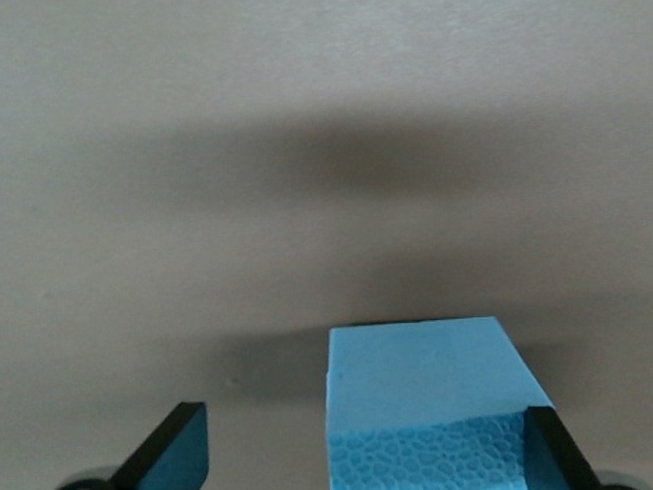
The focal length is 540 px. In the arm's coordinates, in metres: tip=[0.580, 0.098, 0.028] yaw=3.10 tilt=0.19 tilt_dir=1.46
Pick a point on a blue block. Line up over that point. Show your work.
Blue block: at (429, 400)
Spot straight below the gripper: (367, 416)
Error right in the picture ≈ 0.018 m
Error up in the picture ≈ 0.013 m
Picture right, in the arm's axes = (cos(yaw), sin(yaw)) = (cos(3.10), sin(3.10)) = (-0.999, 0.042)
Picture up, in the arm's axes = (-sin(yaw), cos(yaw)) = (-0.042, -0.999)
Move = error right × picture right + error up × picture up = 0.018 × (-0.999, 0.042) + 0.013 × (-0.042, -0.999) = (-0.019, -0.012) m
Target = tip + move = (0.580, 0.098) + (-0.019, -0.012) = (0.561, 0.086) m
Length of the move = √((-0.019)² + (-0.012)²) = 0.022 m
Lined up already (within 0.02 m)? 0.022 ≥ 0.02, so no
